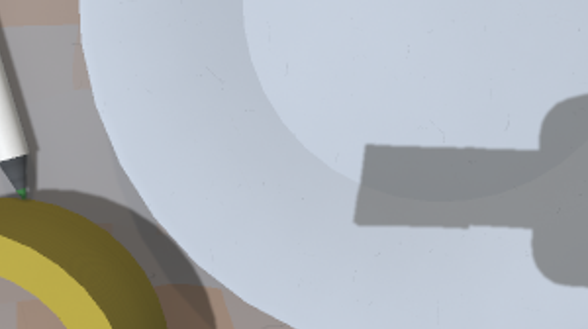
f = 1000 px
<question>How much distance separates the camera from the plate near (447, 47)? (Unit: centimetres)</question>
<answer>29</answer>
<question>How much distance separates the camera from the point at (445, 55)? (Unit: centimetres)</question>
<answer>29</answer>
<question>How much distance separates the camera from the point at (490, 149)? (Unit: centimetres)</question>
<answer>29</answer>
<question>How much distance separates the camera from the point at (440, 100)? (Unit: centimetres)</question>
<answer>29</answer>
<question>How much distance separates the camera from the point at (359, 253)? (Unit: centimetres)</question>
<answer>29</answer>
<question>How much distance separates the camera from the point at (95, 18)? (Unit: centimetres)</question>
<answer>28</answer>
